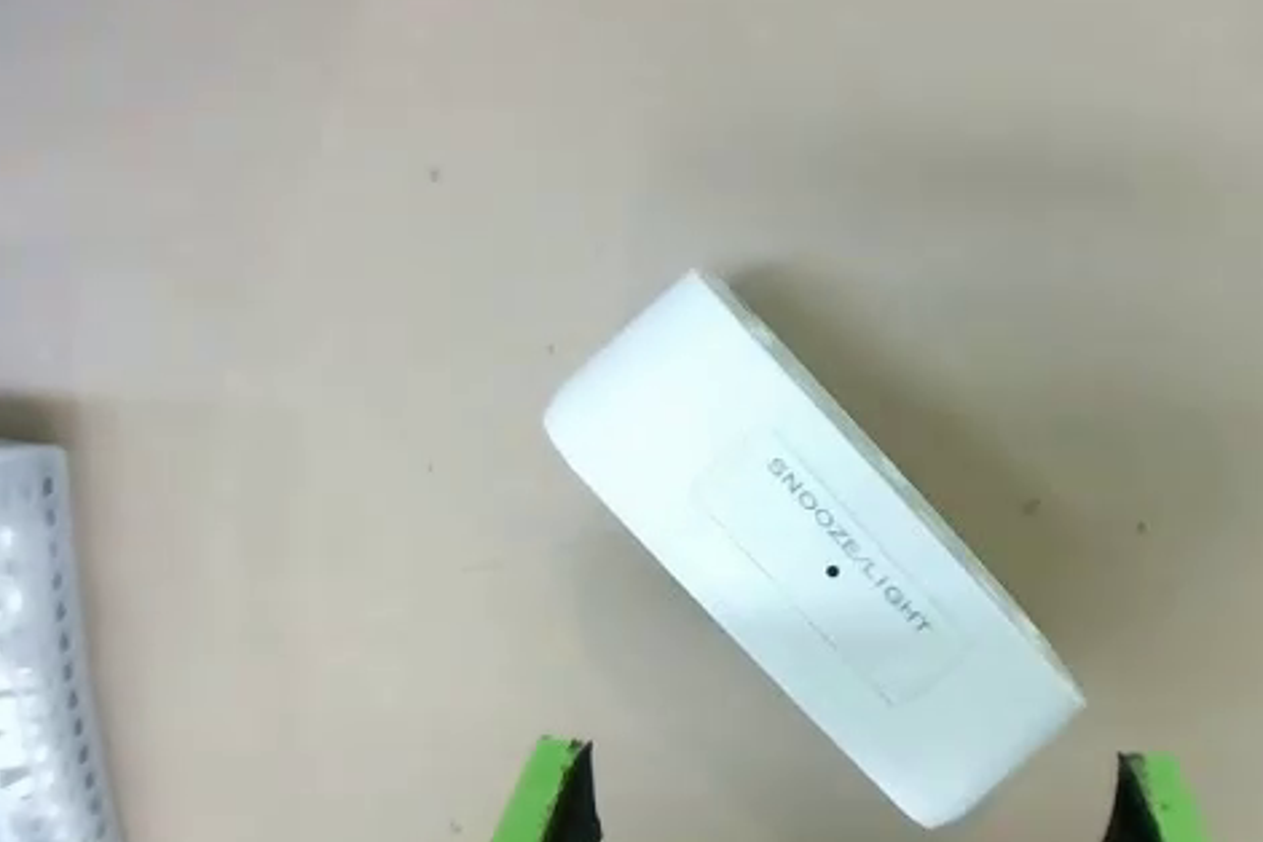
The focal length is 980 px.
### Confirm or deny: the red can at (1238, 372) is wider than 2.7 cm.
not in the image

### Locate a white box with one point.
(808, 585)

